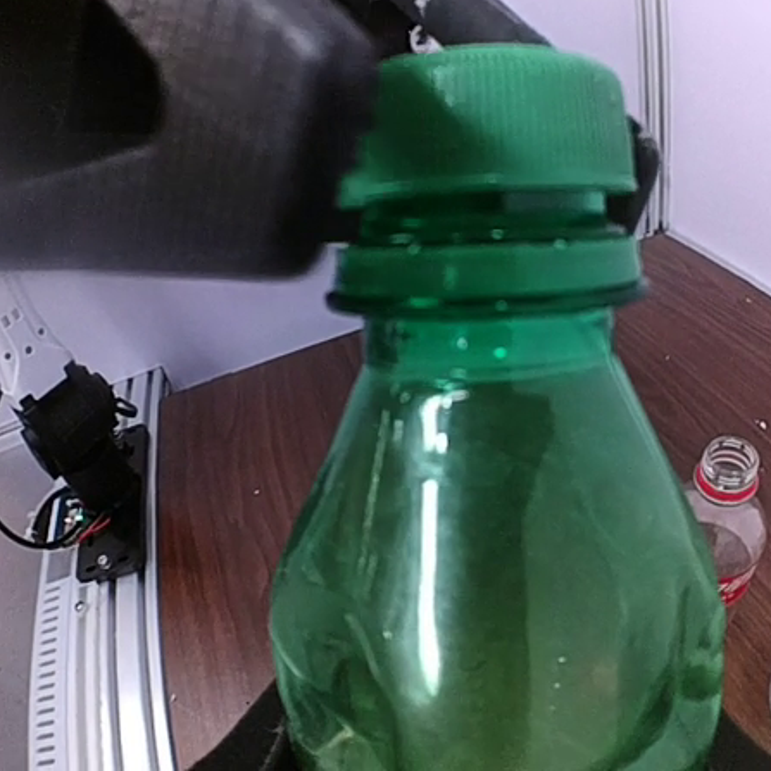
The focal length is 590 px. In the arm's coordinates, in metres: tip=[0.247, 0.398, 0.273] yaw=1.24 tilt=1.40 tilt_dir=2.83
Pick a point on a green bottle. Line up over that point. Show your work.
Green bottle: at (497, 594)
Where the gripper would land: (483, 667)
Error right in the picture ≈ 0.006 m
Error up in the picture ≈ -0.016 m, ignoring height (the point only appears above the landing spot because of the viewpoint)
Picture right, in the arm's axes = (cos(yaw), sin(yaw)) = (cos(1.24), sin(1.24)) = (0.325, 0.946)
Picture up, in the arm's axes = (-sin(yaw), cos(yaw)) = (-0.946, 0.325)
Move = error right × picture right + error up × picture up = 0.006 × (0.325, 0.946) + (-0.016) × (-0.946, 0.325) = (0.017, 0.000) m
New position = tip + move = (0.247, 0.398) + (0.017, 0.000) = (0.264, 0.398) m
Length of the move = √(0.017² + 0.000²) = 0.017 m
Already lined up (within 0.02 m)? 0.017 < 0.02, so yes
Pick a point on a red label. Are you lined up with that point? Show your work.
Red label: at (739, 585)
Where the gripper would land: (483, 667)
Error right in the picture ≈ 0.118 m
Error up in the picture ≈ 0.112 m
Picture right, in the arm's axes = (cos(yaw), sin(yaw)) = (cos(1.24), sin(1.24)) = (0.325, 0.946)
Picture up, in the arm's axes = (-sin(yaw), cos(yaw)) = (-0.946, 0.325)
Move = error right × picture right + error up × picture up = 0.118 × (0.325, 0.946) + 0.112 × (-0.946, 0.325) = (-0.068, 0.148) m
New position = tip + move = (0.247, 0.398) + (-0.068, 0.148) = (0.179, 0.546) m
Length of the move = √((-0.068)² + 0.148²) = 0.163 m
Lined up (within 0.02 m)? 0.163 ≥ 0.02, so no
